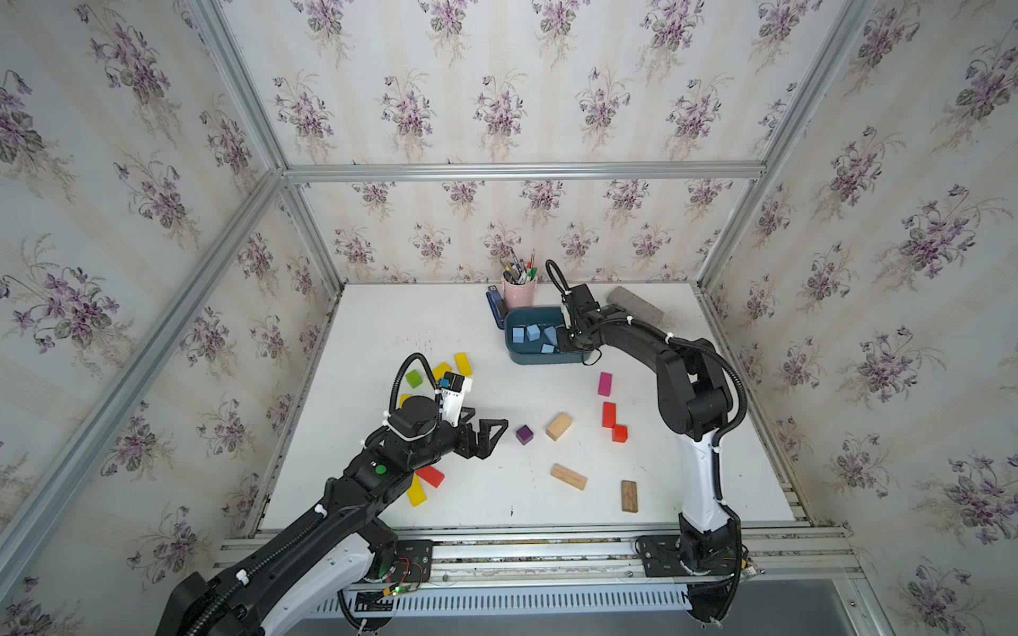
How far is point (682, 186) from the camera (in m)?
1.029
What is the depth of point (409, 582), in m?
0.711
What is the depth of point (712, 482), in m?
0.616
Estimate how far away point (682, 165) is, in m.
0.979
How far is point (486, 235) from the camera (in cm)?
114.1
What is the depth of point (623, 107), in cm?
89.0
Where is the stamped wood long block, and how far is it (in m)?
(560, 473), 0.844 m
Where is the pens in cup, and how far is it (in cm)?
(518, 273), 112.5 cm
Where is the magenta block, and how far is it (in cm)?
(605, 380), 99.9 cm
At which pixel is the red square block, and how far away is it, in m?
(620, 433), 0.902 m
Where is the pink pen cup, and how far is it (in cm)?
(515, 296), 113.2 cm
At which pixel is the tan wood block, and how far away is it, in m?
(563, 420), 0.919 m
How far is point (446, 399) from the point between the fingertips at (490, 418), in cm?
12.3
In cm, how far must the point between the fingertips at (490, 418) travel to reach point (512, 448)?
17.5
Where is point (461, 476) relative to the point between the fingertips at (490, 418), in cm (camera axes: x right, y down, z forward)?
-7.0, 14.9, 8.3
